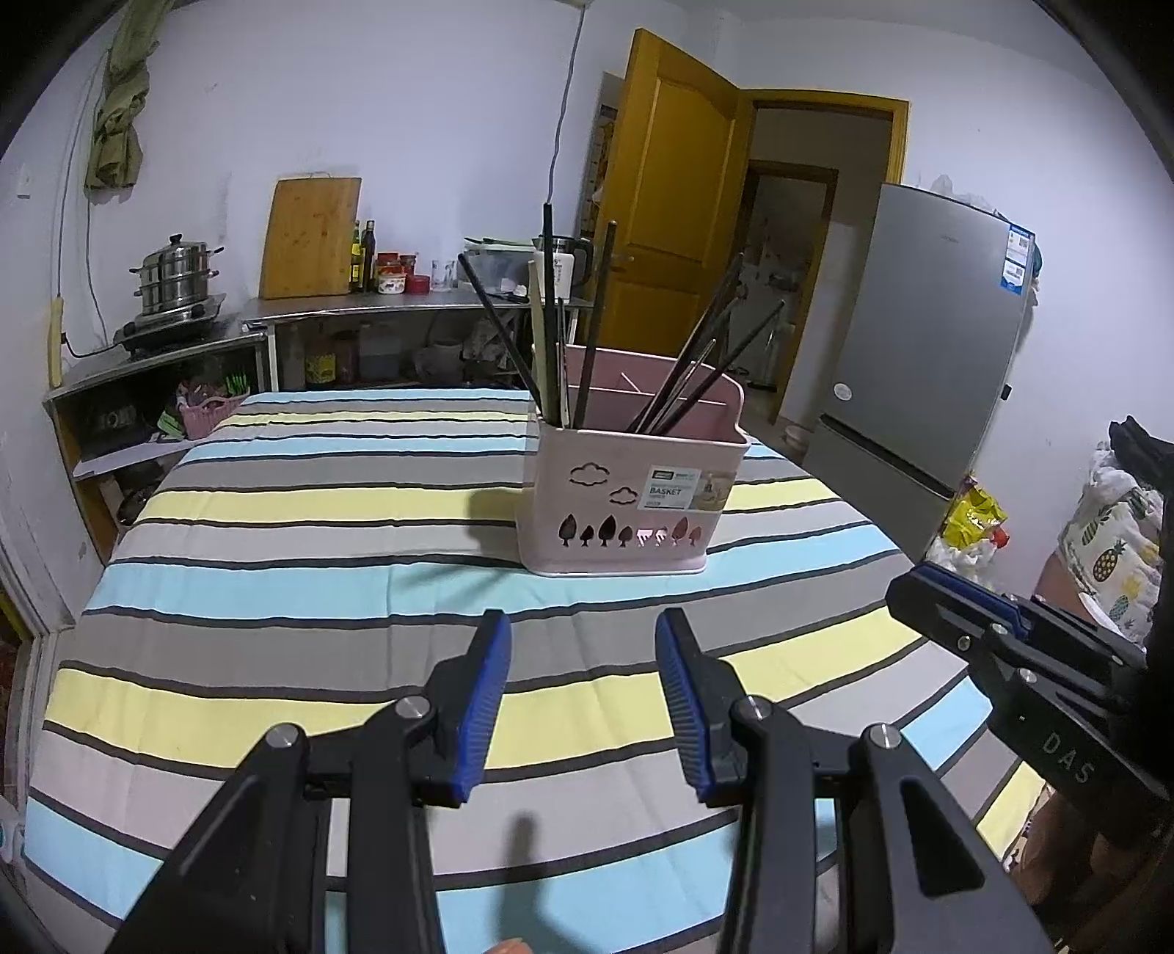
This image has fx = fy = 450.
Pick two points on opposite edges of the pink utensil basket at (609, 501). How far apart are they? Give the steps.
True size ≈ 17.3 cm
Opposite edges: (615, 575), (654, 356)
Size in the image = sqrt((654 - 615)^2 + (575 - 356)^2) = 222 px
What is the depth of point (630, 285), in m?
1.672
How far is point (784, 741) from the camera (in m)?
0.066
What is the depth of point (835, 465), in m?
1.190
